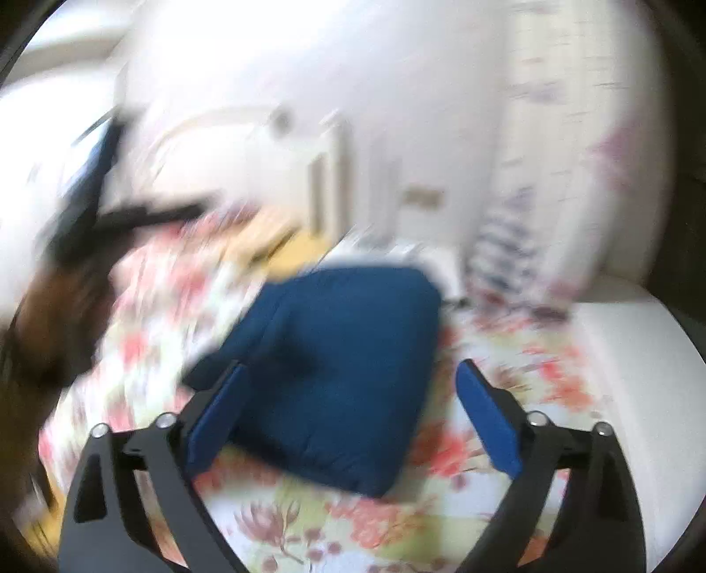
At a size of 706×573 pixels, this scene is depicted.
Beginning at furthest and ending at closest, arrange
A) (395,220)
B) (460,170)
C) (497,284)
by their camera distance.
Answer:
(395,220)
(460,170)
(497,284)

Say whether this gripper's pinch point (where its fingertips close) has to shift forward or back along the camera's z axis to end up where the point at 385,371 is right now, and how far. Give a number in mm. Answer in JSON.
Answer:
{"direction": "forward", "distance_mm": 123}

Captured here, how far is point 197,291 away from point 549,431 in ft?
2.140

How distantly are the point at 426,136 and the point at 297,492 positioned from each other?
116.8 centimetres

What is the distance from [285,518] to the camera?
0.194 meters

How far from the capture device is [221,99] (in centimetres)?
107.5

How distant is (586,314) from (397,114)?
0.989m

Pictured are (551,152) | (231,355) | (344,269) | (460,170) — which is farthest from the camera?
(460,170)

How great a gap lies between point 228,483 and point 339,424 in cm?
16.1

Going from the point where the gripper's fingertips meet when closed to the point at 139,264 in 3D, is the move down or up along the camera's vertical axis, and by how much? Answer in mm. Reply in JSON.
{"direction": "up", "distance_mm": 104}

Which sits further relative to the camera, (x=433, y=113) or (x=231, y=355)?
(x=433, y=113)

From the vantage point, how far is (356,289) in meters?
0.358

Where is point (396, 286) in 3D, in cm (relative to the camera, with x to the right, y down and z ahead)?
(5.9, -0.4, 36.5)

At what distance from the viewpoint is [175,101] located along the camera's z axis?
112.9 cm

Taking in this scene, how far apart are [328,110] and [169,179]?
116.5 cm

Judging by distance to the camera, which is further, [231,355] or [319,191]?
[319,191]

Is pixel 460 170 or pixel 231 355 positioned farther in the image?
pixel 460 170

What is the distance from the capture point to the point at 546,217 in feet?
1.761

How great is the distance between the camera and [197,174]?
4.301ft

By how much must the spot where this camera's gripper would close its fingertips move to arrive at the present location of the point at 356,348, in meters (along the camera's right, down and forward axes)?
(0.003, 0.023, 0.141)

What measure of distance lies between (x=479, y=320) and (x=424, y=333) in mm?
225

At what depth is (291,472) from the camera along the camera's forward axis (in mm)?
237

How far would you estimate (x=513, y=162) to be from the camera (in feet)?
2.189

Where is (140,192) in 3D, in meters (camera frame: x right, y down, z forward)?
(-1.652, -0.756, 1.546)

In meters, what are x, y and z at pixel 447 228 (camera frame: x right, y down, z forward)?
(0.420, -0.269, 1.131)

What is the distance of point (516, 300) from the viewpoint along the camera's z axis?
0.774 meters

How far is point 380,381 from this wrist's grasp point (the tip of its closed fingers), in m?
0.127
